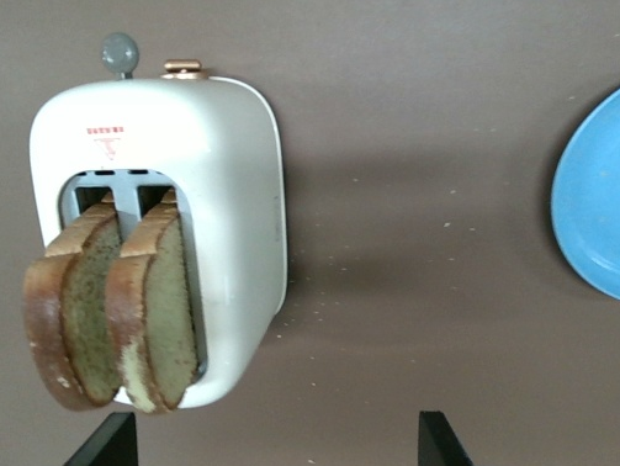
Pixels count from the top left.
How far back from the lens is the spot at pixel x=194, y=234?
29.0 cm
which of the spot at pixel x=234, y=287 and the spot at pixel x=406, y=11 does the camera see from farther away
the spot at pixel x=406, y=11
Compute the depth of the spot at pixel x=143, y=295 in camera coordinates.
23.3 cm
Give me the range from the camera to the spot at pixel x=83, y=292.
25.9 cm
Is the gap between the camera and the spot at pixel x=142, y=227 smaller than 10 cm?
nope
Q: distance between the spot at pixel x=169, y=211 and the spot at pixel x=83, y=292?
6.7 cm
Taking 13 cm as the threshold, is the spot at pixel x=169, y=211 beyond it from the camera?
yep
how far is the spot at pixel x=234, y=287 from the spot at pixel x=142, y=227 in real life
7.0 cm
